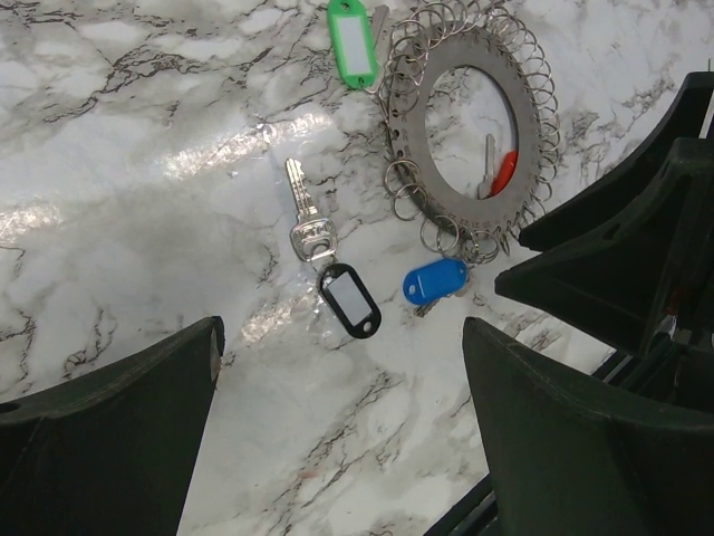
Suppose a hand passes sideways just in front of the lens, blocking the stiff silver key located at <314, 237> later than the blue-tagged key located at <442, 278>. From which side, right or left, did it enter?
right
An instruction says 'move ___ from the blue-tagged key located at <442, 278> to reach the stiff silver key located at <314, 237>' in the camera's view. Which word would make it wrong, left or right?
right
